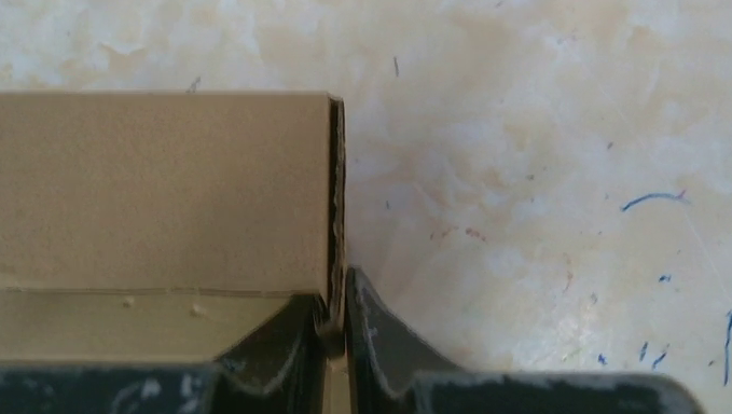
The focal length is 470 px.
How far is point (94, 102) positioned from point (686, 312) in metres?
0.194

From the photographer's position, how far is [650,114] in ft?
0.541

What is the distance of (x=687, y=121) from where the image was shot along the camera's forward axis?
0.532 feet

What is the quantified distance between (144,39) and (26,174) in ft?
0.413

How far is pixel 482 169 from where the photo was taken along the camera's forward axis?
0.177m

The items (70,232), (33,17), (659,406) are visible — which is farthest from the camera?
(33,17)

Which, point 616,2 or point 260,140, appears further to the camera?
point 616,2

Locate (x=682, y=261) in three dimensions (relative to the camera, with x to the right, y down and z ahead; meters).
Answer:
(0.109, 0.019, 0.162)

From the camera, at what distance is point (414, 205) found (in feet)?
0.599

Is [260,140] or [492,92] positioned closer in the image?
[260,140]

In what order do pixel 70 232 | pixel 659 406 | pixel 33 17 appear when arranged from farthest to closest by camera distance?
pixel 33 17 → pixel 70 232 → pixel 659 406

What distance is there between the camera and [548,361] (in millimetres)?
171

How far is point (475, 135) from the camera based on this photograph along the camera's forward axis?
7.00 inches

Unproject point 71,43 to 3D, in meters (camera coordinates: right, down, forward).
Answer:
(-0.143, -0.079, 0.221)

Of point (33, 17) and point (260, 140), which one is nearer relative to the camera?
point (260, 140)

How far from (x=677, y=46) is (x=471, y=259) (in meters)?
0.102

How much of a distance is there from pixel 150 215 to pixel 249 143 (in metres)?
0.028

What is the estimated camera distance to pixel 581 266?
0.169 metres

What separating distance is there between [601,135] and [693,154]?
0.030 meters

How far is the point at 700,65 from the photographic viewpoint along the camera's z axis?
0.162 m

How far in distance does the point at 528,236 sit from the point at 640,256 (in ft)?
0.124

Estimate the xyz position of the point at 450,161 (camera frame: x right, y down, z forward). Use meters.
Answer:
(0.032, -0.017, 0.180)

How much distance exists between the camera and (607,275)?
16.7 centimetres
